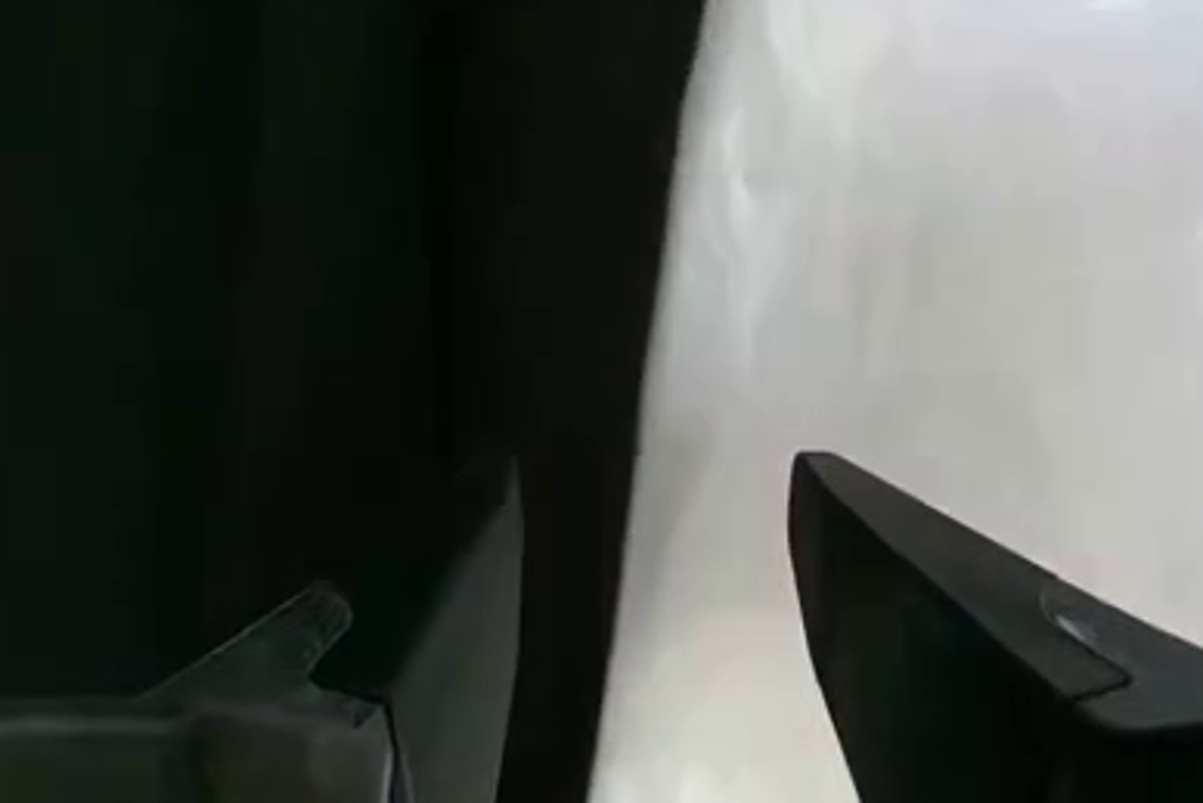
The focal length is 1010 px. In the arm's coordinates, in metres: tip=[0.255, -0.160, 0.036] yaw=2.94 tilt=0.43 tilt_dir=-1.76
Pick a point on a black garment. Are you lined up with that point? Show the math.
Black garment: pixel (122, 82)
Going straight down, the gripper lands at: (633, 482)
Error right in the picture: about -0.073 m
Error up in the picture: about 0.056 m
Picture right, in the arm's axes = (cos(yaw), sin(yaw)) = (cos(2.94), sin(2.94)) = (-0.980, 0.200)
Picture up, in the arm's axes = (-sin(yaw), cos(yaw)) = (-0.200, -0.980)
Move = error right * picture right + error up * picture up = -0.073 * (-0.980, 0.200) + 0.056 * (-0.200, -0.980) = (0.060, -0.069) m
Goal = tip + move = (0.255, -0.160) + (0.060, -0.069) = (0.315, -0.229) m
Length of the move = sqrt(0.060^2 + (-0.069)^2) = 0.091 m
Lined up (within 0.02 m)? 0.091 >= 0.02, so no
